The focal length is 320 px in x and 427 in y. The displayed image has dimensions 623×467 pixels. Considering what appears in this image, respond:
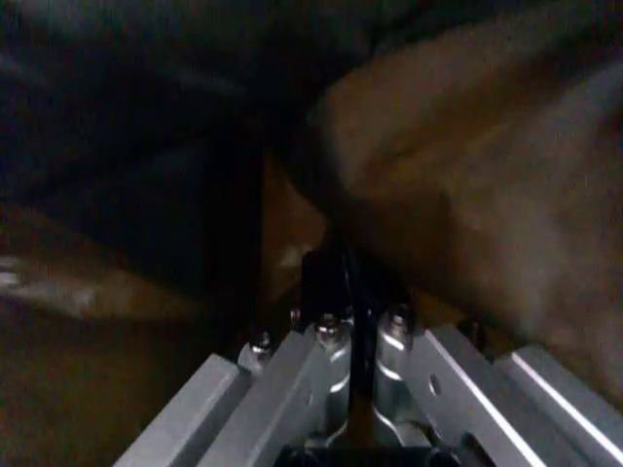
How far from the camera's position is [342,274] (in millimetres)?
109
